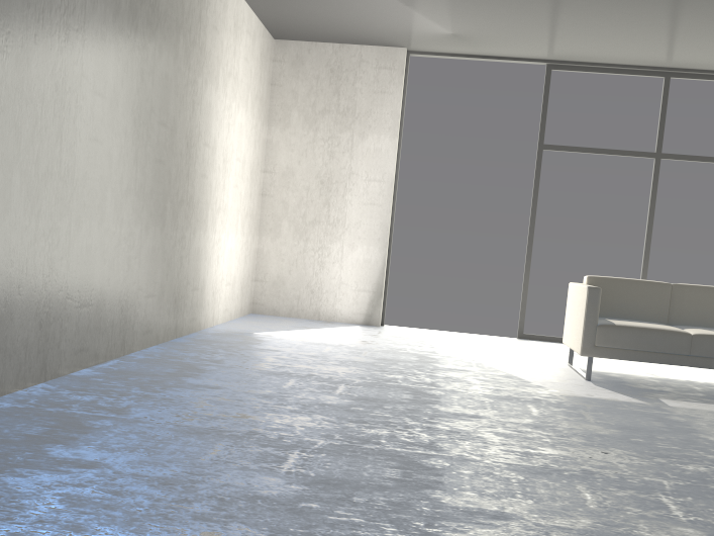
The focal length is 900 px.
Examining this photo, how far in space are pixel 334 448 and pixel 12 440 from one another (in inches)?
42.3

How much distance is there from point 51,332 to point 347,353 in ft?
7.97

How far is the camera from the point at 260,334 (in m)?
6.58

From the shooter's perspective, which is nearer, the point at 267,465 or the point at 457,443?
the point at 267,465

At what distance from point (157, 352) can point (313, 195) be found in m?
3.37

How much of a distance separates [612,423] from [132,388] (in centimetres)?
221

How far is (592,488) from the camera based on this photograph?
2.91 meters

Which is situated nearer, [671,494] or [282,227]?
[671,494]

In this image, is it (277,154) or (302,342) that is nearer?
(302,342)

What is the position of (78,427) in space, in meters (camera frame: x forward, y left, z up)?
(3.06, 0.97, -0.55)

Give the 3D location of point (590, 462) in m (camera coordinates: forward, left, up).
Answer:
(3.30, -0.86, -0.72)

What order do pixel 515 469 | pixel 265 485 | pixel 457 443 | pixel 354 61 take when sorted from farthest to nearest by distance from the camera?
pixel 354 61
pixel 457 443
pixel 515 469
pixel 265 485

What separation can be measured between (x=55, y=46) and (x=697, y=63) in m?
5.84

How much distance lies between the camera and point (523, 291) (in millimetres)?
8211

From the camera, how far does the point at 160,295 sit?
541 cm

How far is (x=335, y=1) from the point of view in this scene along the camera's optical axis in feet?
22.2

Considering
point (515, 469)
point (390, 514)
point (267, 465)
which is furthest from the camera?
point (515, 469)

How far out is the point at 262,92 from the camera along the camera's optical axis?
25.8 feet

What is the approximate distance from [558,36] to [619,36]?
1.51ft

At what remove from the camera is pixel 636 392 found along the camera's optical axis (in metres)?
5.32

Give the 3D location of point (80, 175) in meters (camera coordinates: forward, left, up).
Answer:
(4.05, 1.26, 0.42)

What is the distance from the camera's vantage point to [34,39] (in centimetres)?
351

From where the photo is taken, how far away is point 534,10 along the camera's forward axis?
21.6ft
